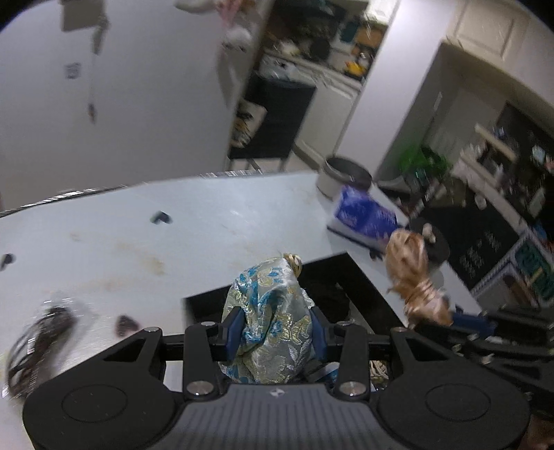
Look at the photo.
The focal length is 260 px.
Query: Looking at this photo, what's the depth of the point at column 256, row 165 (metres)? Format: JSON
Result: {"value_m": 1.563}
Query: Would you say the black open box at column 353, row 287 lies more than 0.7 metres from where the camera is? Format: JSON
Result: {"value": false}
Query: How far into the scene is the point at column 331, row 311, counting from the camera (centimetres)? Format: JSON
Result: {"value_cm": 29.2}
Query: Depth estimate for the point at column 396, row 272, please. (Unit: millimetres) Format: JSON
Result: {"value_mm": 171}
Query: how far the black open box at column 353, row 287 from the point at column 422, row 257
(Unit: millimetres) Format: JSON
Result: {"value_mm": 148}
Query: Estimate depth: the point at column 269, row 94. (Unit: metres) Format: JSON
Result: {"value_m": 1.014}
